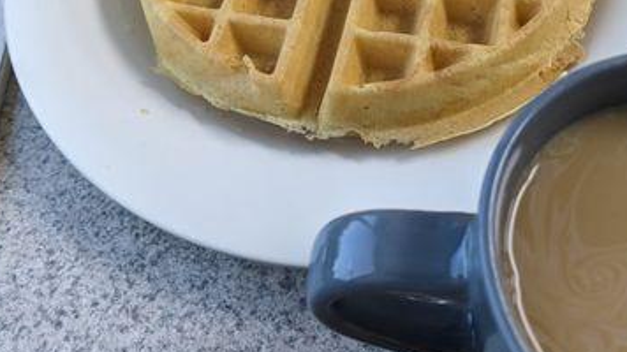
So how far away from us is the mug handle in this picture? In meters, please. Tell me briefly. Seen from the camera, the mug handle lies at a depth of 0.353 metres.
